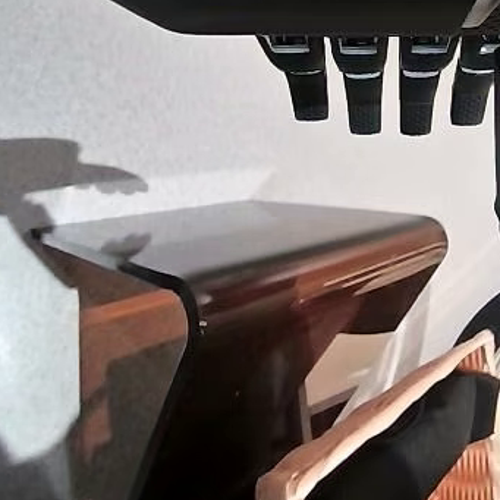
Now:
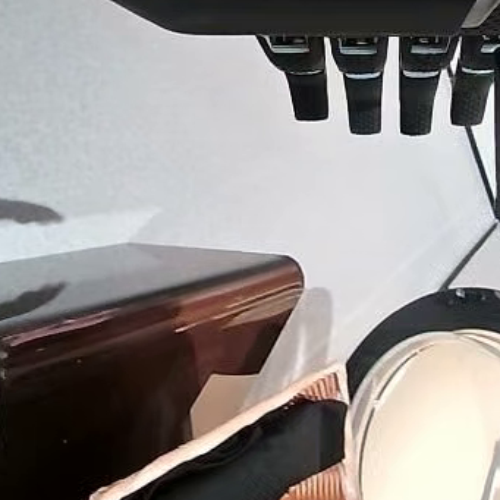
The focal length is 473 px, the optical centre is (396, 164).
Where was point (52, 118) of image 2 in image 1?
[176, 73]
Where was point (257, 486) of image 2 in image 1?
[426, 462]
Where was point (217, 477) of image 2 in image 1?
[393, 451]
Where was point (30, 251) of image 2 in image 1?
[161, 205]
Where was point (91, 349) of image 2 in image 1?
[263, 306]
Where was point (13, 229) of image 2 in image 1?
[146, 183]
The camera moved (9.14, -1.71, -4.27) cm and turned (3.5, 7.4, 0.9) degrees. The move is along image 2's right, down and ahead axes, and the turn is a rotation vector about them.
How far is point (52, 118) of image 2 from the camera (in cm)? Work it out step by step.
Match in image 1: (176, 73)
Lens distortion: small
Without the rotation = (176, 73) rotated by (-3.5, -7.4, -0.9) degrees = (98, 101)
Disparity in x = 98 − 52 = 46 px
Pixels from centre = 98 − 396 = -298 px
Depth = (focal length × move right − pixels from centre × move ahead) ÷ disparity = (473 × 9.14 − (-298) × (-4.27)) ÷ 46 = (4323.22 − 1272.46) ÷ 46 = 3050.76 ÷ 46 = 66.3 cm
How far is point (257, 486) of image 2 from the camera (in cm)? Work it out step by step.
Match in image 1: (426, 462)
Lens distortion: small
Without the rotation = (426, 462) rotated by (-3.5, -7.4, -0.9) degrees = (370, 504)
Disparity in x = 370 − 257 = 113 px
Pixels from centre = 370 − 396 = -26 px
Depth = (focal length × move right − pixels from centre × move ahead) ÷ disparity = (473 × 9.14 − (-26) × (-4.27)) ÷ 113 = (4323.22 − 111.02) ÷ 113 = 4212.2 ÷ 113 = 37.3 cm
